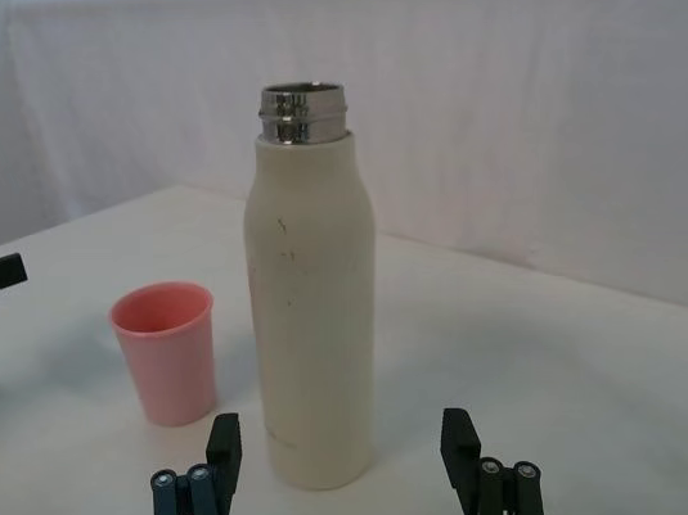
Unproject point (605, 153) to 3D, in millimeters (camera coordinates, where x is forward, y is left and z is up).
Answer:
(469, -237, 95)

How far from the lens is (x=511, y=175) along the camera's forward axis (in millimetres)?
529

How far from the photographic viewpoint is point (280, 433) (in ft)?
0.94

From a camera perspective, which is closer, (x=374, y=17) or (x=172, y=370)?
(x=172, y=370)

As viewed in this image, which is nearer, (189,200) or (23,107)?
(189,200)

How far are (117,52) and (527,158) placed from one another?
0.64 metres

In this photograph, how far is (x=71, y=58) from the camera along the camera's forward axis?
2.793 feet

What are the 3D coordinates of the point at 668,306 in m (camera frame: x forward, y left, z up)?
(0.484, -0.303, -0.046)

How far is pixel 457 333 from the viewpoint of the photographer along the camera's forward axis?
0.45 meters

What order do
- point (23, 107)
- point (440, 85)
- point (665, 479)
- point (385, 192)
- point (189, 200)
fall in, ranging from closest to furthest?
1. point (665, 479)
2. point (440, 85)
3. point (385, 192)
4. point (189, 200)
5. point (23, 107)

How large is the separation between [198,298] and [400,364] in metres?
0.17

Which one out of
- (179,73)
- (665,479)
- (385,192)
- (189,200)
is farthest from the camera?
(189,200)

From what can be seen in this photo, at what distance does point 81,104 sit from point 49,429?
2.377ft

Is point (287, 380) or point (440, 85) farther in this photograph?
point (440, 85)

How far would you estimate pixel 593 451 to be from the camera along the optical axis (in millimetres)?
324

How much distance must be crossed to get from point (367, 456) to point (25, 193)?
0.99m

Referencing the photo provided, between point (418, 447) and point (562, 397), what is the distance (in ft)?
0.39

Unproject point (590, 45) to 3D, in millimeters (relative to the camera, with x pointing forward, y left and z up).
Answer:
(443, -211, 182)

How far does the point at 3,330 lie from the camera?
46.0 centimetres

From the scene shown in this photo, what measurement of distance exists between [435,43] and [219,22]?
0.994ft

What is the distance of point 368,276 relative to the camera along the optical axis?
10.15 inches

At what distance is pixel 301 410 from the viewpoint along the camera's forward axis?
0.893ft

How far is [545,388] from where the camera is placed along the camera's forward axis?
381mm
